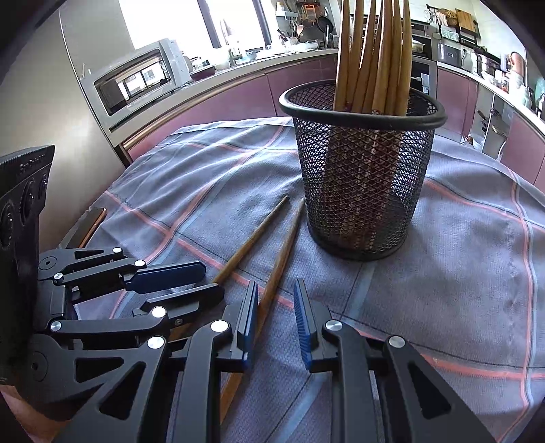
The surface at column 387, row 299 vs the surface at column 314, row 369: is the first one nearer the camera? -> No
What's the difference between how far the surface at column 158, row 260 is and how far the surface at column 378, row 150 is from the camera, in cm? Just the number. -> 9.8
Work out how far the surface at column 378, row 150 is from the surface at column 158, row 260. (in cm) Just the number. -> 18.7
What's the distance from my viewpoint to the surface at column 425, row 348, in cm? Just the number. -> 8.3
Is the gap between the camera and the surface at column 363, row 275 smaller than 20 cm? -> Yes
the depth at the surface at column 439, row 303, in cm? Just the number. -> 9.6
